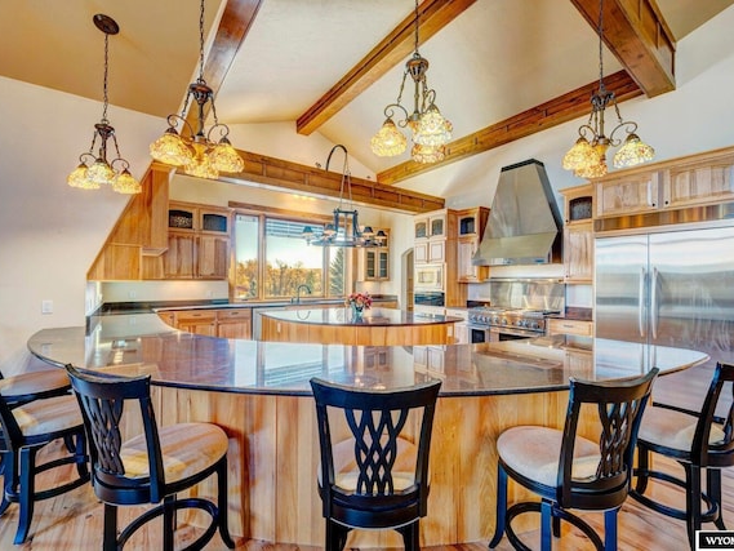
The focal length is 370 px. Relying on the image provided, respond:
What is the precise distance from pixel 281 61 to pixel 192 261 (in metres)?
3.47

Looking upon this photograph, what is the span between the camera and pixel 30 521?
194 centimetres

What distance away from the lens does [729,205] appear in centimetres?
325

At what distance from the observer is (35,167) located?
2685 mm

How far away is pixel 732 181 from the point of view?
3.24 meters

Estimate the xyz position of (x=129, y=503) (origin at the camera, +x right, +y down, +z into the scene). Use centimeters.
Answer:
(-94, 90, 147)

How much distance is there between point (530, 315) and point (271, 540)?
4141mm

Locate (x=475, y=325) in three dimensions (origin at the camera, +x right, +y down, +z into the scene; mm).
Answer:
(1681, 781, 5648)

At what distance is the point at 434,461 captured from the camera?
6.09 ft

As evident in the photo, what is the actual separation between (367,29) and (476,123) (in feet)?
7.55

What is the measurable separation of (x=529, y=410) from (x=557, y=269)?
13.2 ft

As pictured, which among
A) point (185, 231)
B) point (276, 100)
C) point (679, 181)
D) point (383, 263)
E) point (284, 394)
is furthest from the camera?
point (383, 263)

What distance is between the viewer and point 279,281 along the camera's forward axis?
23.9ft

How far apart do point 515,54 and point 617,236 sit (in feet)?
7.58

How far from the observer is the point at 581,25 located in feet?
11.5

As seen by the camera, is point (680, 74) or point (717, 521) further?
point (680, 74)

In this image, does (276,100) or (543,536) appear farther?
(276,100)

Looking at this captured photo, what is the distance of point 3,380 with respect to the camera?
2.51m

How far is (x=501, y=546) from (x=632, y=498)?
96 cm

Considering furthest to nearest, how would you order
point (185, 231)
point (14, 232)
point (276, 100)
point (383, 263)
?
1. point (383, 263)
2. point (185, 231)
3. point (276, 100)
4. point (14, 232)

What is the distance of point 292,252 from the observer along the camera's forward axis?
294 inches

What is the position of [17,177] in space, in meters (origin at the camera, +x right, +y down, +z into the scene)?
(-2.50, -0.70, 2.67)

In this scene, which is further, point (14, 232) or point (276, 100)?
point (276, 100)
